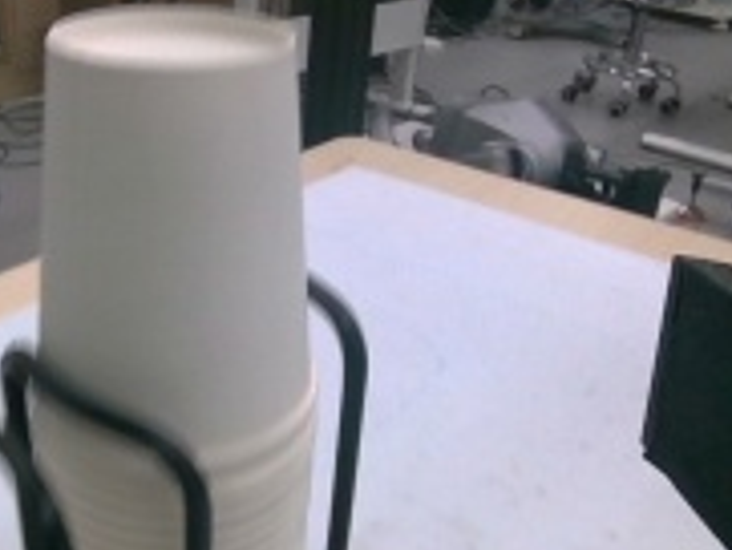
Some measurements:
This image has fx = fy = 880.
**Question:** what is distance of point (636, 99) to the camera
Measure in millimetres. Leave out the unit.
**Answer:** 3283

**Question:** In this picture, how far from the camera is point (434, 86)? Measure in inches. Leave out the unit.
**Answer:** 127.8

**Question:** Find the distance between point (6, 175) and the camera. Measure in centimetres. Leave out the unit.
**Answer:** 222.4

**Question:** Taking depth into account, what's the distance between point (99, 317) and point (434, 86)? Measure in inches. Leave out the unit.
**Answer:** 124.1

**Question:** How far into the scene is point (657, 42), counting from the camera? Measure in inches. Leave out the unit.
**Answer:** 165.5

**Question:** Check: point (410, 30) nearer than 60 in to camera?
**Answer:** no

